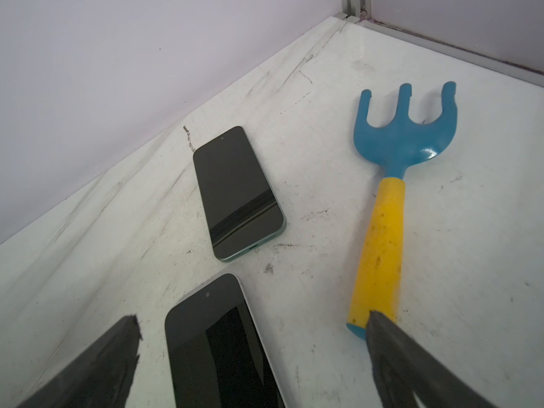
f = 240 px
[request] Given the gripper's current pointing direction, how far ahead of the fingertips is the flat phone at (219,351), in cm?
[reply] 4.1cm.
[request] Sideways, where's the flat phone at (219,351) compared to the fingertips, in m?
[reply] 0.022m to the left.
